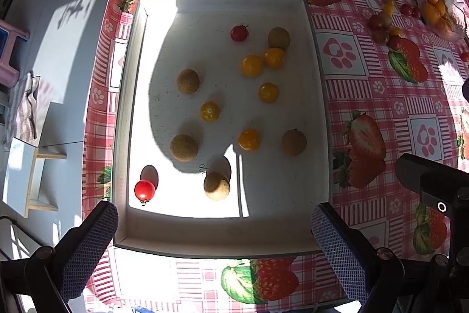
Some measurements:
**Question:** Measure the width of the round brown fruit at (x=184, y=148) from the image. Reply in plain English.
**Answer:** The round brown fruit at (x=184, y=148) measures 0.027 m across.

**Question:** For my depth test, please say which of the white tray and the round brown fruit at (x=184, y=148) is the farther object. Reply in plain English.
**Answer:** Between the white tray and the round brown fruit at (x=184, y=148), the greater distance from the camera belongs to the white tray.

